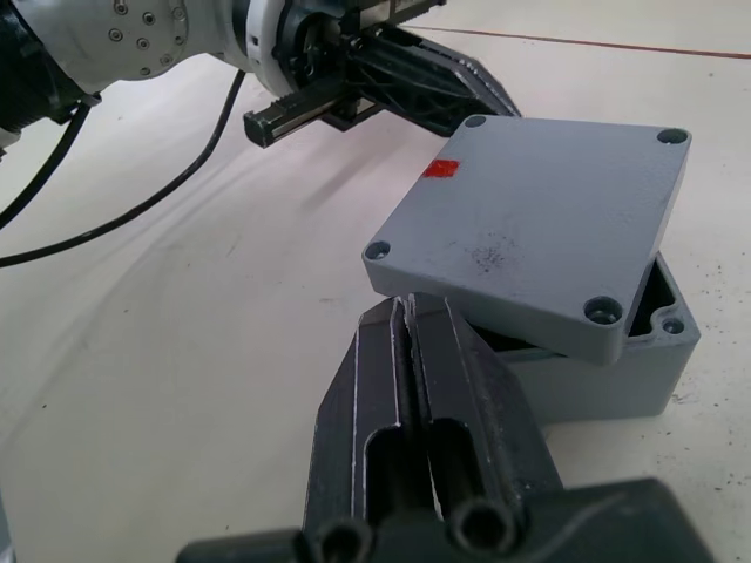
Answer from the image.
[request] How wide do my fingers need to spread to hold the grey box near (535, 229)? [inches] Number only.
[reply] 2.4
